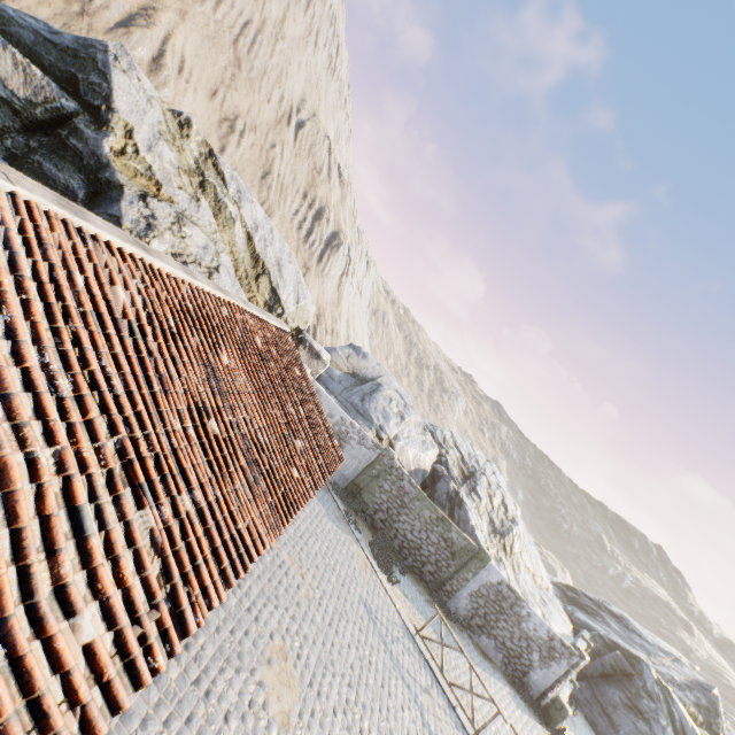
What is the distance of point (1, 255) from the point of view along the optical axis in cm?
299

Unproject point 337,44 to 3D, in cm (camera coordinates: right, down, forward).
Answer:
(-512, -5440, 6184)

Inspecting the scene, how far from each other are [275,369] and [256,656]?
18.9 feet

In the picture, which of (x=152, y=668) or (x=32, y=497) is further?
(x=152, y=668)

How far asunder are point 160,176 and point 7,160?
407 centimetres

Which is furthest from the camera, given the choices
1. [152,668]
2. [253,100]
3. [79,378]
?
[253,100]

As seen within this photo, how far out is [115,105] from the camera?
11.8 metres

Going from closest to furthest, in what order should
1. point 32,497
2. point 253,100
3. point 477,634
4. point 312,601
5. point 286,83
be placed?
point 32,497 → point 312,601 → point 477,634 → point 253,100 → point 286,83

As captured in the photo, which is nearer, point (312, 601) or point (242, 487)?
point (242, 487)

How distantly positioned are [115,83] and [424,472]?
70.1 feet

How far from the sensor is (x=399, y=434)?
20.2m

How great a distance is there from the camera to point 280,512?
17.9 feet

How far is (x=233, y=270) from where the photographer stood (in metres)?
14.5

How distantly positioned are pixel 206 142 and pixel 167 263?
13.3 m

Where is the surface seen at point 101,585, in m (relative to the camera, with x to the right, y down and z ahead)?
(-1.84, 1.50, 2.54)

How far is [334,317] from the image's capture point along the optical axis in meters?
42.8

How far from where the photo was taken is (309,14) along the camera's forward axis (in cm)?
5128

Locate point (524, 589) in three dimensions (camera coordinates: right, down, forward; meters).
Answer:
(9.71, 13.77, 22.77)

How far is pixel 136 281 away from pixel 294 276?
48.8ft

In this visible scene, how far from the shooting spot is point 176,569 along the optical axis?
3.17 meters

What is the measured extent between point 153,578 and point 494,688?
57.2 feet

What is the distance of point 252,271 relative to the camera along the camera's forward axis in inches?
651

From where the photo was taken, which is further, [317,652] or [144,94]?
[144,94]
